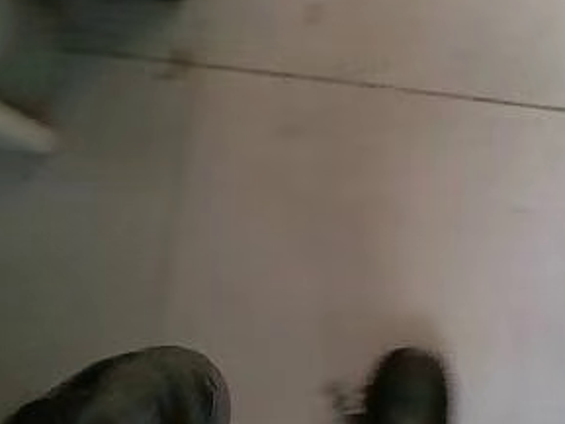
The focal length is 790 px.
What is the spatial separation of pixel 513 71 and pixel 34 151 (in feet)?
1.290

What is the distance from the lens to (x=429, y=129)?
2.055ft

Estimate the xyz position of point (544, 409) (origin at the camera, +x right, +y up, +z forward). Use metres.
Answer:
(0.206, -0.155, 0.588)

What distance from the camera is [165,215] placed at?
2.168 ft

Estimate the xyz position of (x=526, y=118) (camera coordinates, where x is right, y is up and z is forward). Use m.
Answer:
(0.193, 0.074, 0.614)

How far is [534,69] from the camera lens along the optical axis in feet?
2.023

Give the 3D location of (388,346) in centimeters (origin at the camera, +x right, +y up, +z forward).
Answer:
(8.4, -10.7, 61.4)

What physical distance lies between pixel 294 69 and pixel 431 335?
23.8cm

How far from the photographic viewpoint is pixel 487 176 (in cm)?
61.4

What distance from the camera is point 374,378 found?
1.981 ft

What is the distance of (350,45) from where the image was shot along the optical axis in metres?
0.643

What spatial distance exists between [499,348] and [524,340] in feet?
0.069

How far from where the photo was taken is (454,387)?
1.972 feet

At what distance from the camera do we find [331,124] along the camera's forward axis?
64.1 centimetres

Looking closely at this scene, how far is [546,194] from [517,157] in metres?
0.037

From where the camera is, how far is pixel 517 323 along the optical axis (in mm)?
599
